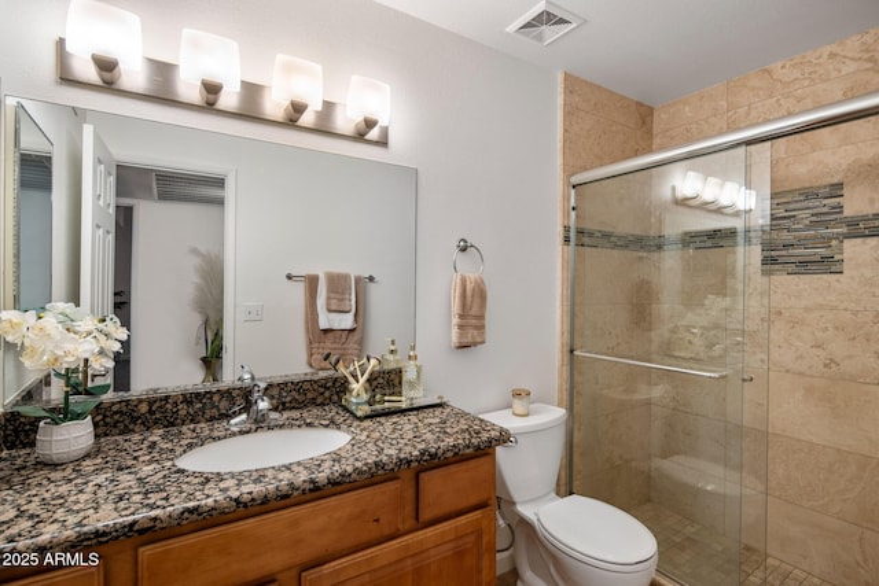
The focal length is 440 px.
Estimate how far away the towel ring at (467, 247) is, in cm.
190.8
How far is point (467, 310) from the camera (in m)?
1.845
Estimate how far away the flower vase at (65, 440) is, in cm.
103.7
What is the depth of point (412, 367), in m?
1.649
